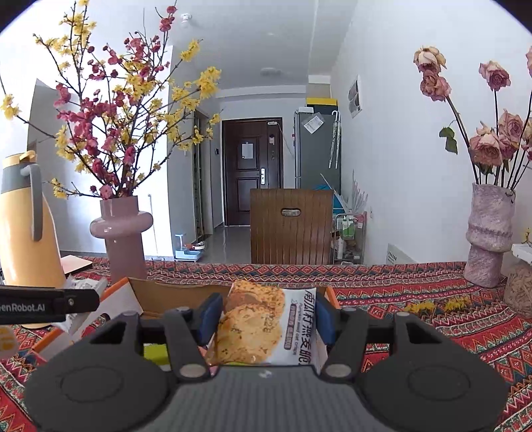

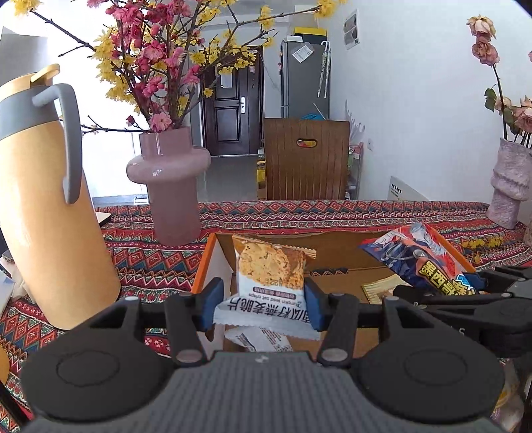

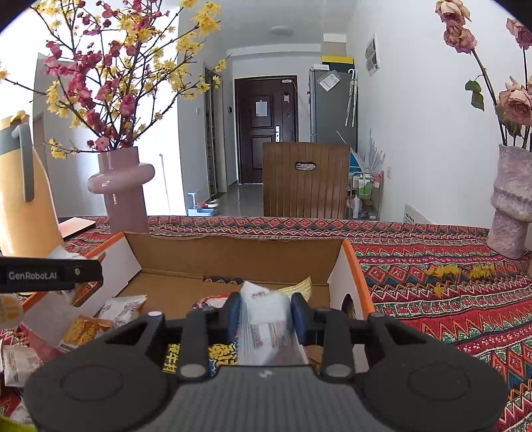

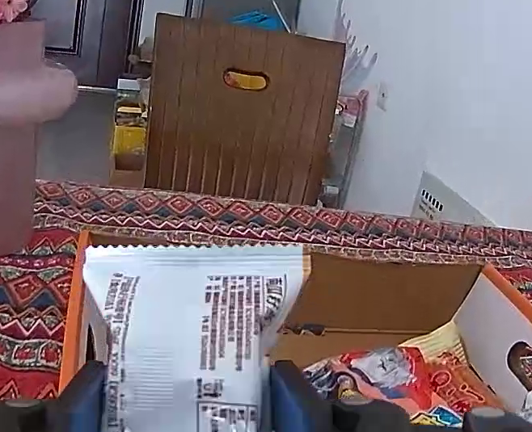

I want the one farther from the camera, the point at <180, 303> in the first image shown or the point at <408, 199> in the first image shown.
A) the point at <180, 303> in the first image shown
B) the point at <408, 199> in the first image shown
B)
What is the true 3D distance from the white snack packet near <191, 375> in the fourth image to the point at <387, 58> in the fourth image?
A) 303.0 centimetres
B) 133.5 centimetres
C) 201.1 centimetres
C)
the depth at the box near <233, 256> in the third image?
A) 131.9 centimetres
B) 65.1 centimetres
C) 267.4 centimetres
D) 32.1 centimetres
D)
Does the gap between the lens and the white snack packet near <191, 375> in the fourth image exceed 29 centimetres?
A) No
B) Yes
A)
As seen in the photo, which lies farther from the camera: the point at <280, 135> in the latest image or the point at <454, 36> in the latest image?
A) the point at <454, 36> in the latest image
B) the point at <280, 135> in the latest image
A)
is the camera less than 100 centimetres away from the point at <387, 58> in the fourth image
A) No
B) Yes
A)
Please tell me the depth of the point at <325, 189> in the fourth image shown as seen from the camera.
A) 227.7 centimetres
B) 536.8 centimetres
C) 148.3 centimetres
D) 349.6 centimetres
A)
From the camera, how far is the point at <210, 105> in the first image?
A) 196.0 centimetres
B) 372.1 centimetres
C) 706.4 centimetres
B)
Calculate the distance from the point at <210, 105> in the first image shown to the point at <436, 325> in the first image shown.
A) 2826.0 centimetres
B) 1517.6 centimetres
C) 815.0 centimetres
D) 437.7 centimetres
D)
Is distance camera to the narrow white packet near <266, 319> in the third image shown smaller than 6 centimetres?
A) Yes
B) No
B)
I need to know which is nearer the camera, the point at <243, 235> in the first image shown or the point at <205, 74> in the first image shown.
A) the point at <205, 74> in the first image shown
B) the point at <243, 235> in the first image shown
A)
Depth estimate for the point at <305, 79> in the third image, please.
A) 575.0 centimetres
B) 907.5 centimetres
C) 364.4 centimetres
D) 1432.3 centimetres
C)
